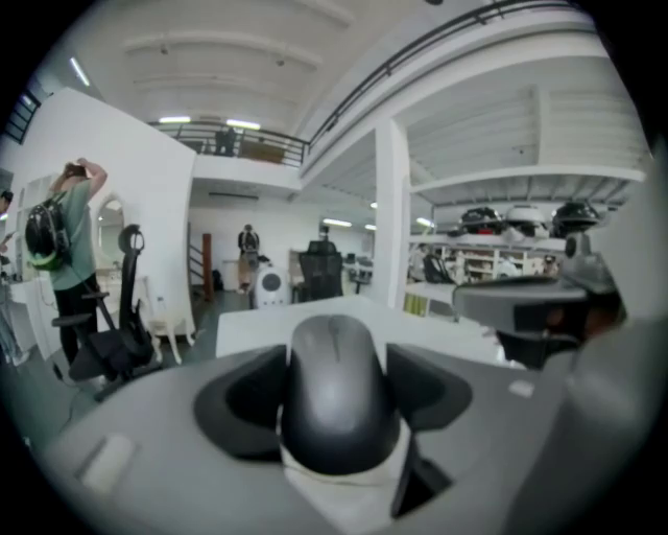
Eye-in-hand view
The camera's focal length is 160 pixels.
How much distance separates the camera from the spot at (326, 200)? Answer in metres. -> 4.298 m
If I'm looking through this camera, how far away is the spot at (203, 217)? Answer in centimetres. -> 304.0 cm
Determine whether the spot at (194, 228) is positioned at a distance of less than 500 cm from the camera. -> Yes
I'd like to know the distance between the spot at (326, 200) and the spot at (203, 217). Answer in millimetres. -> 3268 mm
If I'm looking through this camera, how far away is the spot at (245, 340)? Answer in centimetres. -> 39.0 cm
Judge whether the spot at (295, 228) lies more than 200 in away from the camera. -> No
